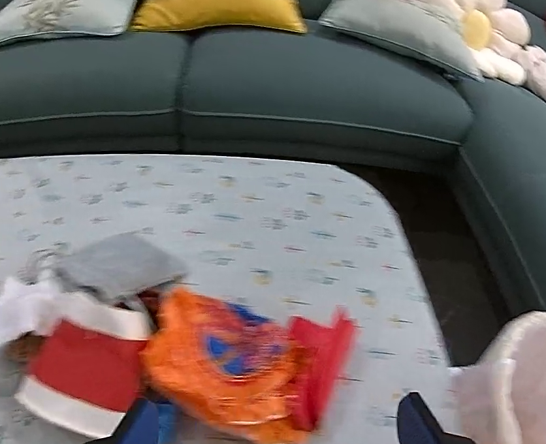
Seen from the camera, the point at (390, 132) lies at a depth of 89 centimeters.
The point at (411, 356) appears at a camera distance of 32 centimeters.
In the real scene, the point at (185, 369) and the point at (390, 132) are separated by 79 centimeters, point to point.
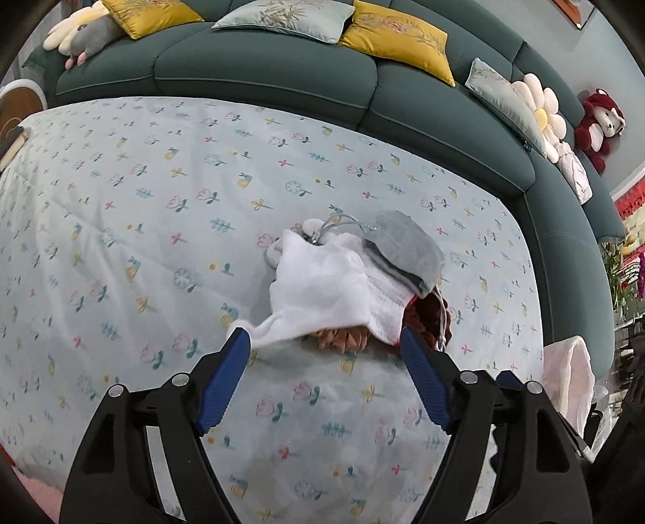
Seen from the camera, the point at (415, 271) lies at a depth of 18 centimeters.
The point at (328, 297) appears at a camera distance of 15 centimeters.
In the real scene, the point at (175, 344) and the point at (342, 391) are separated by 13 centimeters, point to point.
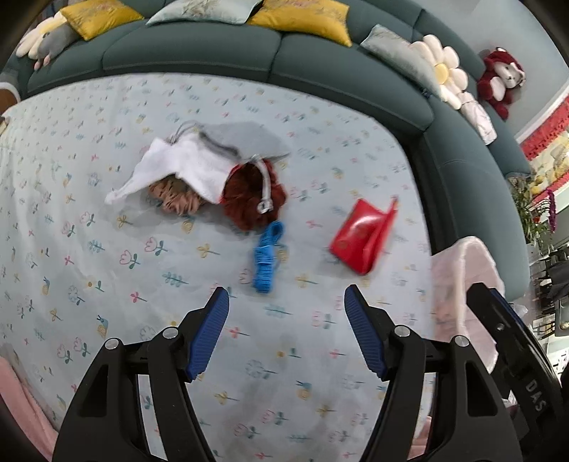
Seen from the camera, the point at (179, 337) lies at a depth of 7 centimeters.
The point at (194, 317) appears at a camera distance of 8 centimeters.
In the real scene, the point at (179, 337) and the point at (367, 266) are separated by 19 centimeters, point to point.
